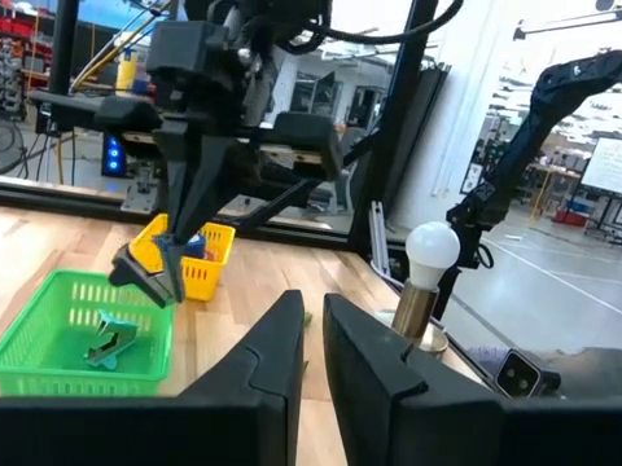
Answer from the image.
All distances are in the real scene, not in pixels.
Query: how far apart the point at [13, 412] and the point at [11, 238]
Result: 67.5 centimetres
Query: how far apart the point at [210, 347] and the point at [147, 426]
Result: 43.1 centimetres
Query: how far apart the point at [412, 369] and the point at [176, 152]
Result: 26.6 centimetres
Query: How far back from the lens is the point at [210, 347]?
Result: 44.1 centimetres
Query: Give me the depth of the point at [147, 426].
Result: 3.4 centimetres
Query: Depth-wise, the point at [11, 238] or the point at [13, 412]: which comes first?
Result: the point at [13, 412]
Query: Out of the point at [176, 152] and the point at [412, 369], which is closer in?
Result: the point at [412, 369]
Query: Please tell me the depth of the point at [97, 294] as seen from the camera.
Result: 40.5 centimetres
